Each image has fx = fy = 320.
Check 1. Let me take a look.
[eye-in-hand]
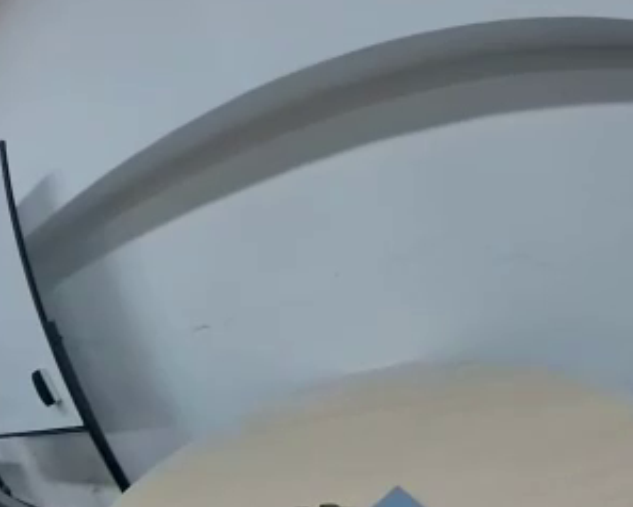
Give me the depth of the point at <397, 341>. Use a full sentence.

The range from the camera to the point at <397, 341> is 32.6 inches.

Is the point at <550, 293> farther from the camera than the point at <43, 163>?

no

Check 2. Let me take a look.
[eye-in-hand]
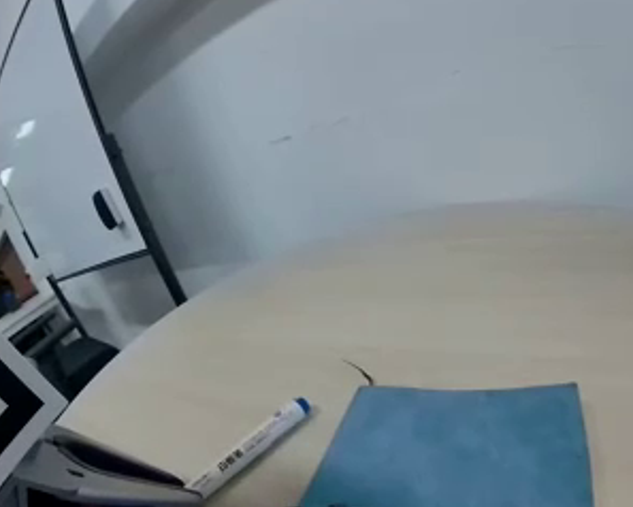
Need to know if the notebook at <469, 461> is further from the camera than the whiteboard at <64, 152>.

no

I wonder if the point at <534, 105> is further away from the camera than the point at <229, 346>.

yes

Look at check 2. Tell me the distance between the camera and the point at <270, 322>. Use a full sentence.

Along the camera's viewing axis, the point at <270, 322> is 15.6 inches out.

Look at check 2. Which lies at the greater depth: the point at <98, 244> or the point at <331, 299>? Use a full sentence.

Looking at the point at <98, 244> and the point at <331, 299>, the one further back is the point at <98, 244>.

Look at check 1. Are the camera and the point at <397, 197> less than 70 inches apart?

yes

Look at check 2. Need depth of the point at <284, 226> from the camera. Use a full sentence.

The depth of the point at <284, 226> is 39.3 inches.

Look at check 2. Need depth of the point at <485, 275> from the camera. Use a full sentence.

The camera is separated from the point at <485, 275> by 14.3 inches.

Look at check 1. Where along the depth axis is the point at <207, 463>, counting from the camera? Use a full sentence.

In camera coordinates, the point at <207, 463> has a depth of 21.5 inches.

